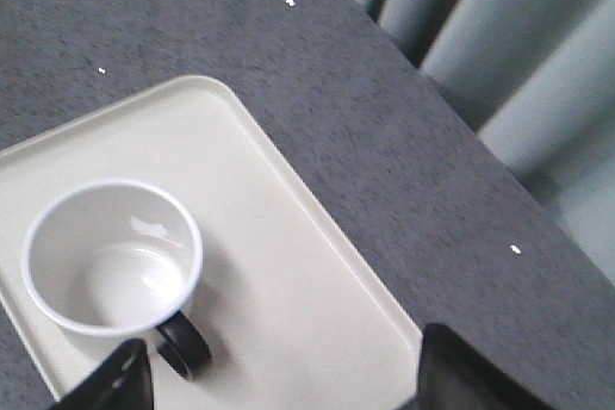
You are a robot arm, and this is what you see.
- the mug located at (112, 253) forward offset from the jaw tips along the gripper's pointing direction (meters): 0.276
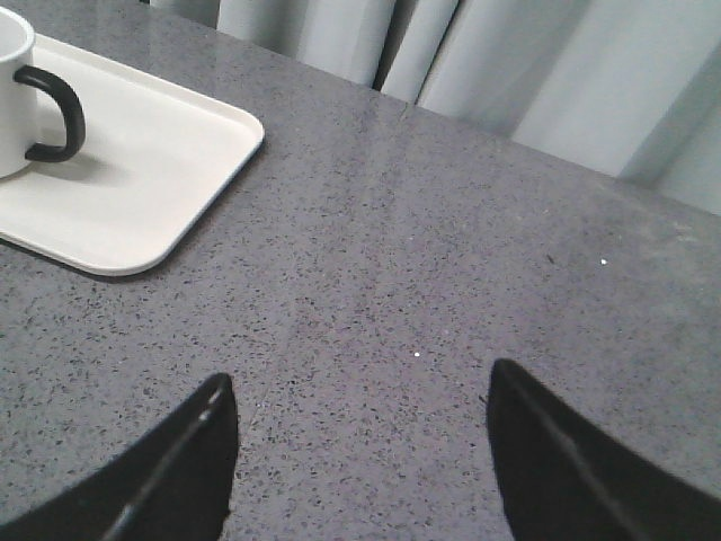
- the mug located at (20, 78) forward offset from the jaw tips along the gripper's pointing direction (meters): 0.245
